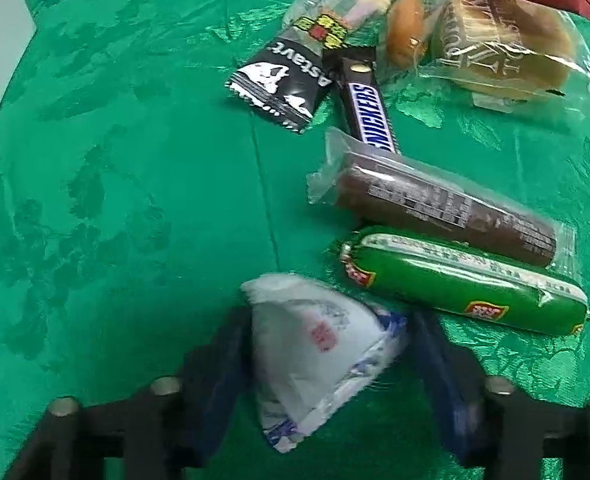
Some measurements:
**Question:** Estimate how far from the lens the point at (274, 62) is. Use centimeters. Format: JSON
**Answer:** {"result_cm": 17}

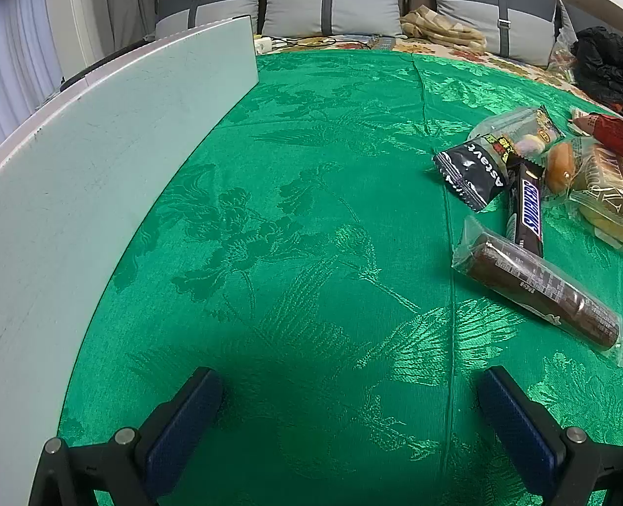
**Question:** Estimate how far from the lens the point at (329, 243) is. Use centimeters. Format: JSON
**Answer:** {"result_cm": 16}

